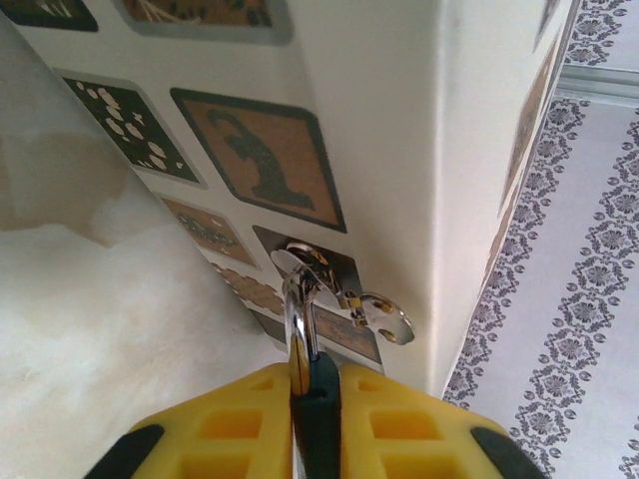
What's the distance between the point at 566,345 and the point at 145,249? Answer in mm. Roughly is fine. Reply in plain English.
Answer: Roughly 658 millimetres in a straight line.
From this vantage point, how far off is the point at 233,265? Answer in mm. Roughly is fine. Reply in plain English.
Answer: Around 121 millimetres.
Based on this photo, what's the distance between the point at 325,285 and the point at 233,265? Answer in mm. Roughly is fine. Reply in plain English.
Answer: Just about 45 millimetres.
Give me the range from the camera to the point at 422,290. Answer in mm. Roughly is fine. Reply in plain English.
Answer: I'd say 71 millimetres.
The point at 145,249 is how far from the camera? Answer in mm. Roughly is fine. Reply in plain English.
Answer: The depth is 124 millimetres.
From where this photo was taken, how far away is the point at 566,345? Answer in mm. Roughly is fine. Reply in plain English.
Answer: Close to 590 millimetres.
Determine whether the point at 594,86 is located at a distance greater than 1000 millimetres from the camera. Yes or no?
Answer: No
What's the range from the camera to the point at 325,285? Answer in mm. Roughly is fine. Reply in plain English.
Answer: Roughly 85 millimetres.
